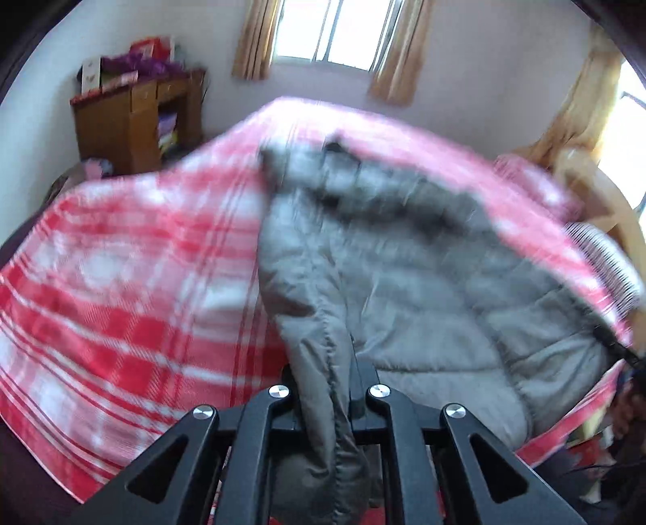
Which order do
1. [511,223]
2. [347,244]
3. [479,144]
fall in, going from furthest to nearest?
[479,144] > [511,223] > [347,244]

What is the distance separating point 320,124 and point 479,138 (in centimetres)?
207.7

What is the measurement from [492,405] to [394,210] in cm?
23.5

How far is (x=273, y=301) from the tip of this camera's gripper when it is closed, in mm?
35

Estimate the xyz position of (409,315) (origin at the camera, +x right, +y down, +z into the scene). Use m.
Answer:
(0.075, 0.031, 0.209)

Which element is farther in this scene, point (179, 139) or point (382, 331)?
point (179, 139)

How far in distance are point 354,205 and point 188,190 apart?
0.264 meters

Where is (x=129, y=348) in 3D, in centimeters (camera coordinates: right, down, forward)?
(-16.1, 5.7, 15.9)

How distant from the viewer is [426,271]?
253 mm

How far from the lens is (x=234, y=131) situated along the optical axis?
0.586 meters

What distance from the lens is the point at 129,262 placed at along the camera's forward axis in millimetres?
218

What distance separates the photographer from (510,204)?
2.410 ft

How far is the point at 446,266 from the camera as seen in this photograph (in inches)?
10.35

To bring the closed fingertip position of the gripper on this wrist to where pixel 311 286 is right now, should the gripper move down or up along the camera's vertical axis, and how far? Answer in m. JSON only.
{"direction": "up", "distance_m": 0.031}

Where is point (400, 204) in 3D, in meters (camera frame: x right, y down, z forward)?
(0.094, -0.091, 0.287)

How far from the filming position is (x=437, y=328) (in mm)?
203

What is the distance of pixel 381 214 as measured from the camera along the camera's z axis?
11.21 inches

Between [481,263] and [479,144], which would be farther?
[479,144]

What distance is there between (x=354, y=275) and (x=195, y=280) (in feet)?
0.507

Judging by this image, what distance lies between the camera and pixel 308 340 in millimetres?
106

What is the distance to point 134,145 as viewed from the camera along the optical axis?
1.038 metres

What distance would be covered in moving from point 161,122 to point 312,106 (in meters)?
1.117

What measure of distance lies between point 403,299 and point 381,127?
1106 mm

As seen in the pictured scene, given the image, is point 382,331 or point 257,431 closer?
point 257,431

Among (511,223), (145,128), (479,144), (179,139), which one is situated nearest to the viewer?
(511,223)

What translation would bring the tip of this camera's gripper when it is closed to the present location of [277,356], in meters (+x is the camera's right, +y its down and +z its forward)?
(-0.035, 0.026, 0.062)

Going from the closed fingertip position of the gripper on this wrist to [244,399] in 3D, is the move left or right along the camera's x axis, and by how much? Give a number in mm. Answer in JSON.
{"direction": "left", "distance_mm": 56}
